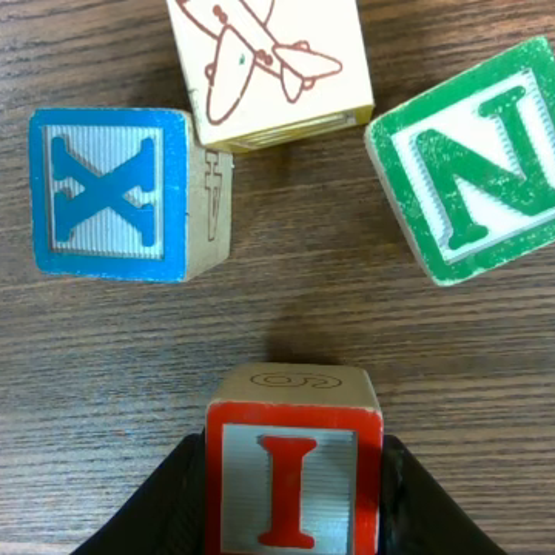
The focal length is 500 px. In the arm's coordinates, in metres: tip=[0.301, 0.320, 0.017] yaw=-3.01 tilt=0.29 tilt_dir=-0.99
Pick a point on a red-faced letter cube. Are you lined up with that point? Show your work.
Red-faced letter cube: at (292, 486)
Where the gripper would land: (291, 459)
Gap right in the image ≈ 0.002 m
Gap up in the image ≈ 0.002 m
Image right, in the arm's axes = (cos(yaw), sin(yaw)) = (cos(-3.01), sin(-3.01)) = (-0.991, -0.131)
Image up, in the arm's axes = (-sin(yaw), cos(yaw)) = (0.131, -0.991)
Move = gap right × image right + gap up × image up = 0.002 × (-0.991, -0.131) + 0.002 × (0.131, -0.991) = (-0.002, -0.002) m
Target = tip + move = (0.301, 0.320) + (-0.002, -0.002) = (0.299, 0.318) m
Distance to move = √((-0.002)² + (-0.002)²) = 0.003 m
Lined up (within 0.02 m)? 0.003 < 0.02, so yes
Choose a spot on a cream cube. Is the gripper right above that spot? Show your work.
Cream cube: at (265, 71)
Where the gripper would land: (291, 459)
Gap right in the image ≈ -0.003 m
Gap up in the image ≈ 0.069 m
Image right, in the arm's axes = (cos(yaw), sin(yaw)) = (cos(-3.01), sin(-3.01)) = (-0.991, -0.131)
Image up, in the arm's axes = (-sin(yaw), cos(yaw)) = (0.131, -0.991)
Move = gap right × image right + gap up × image up = -0.003 × (-0.991, -0.131) + 0.069 × (0.131, -0.991) = (0.012, -0.068) m
Target = tip + move = (0.301, 0.320) + (0.012, -0.068) = (0.313, 0.252) m
Distance to move = √(0.012² + (-0.068)²) = 0.069 m
Lined up (within 0.02 m)? 0.069 ≥ 0.02, so no
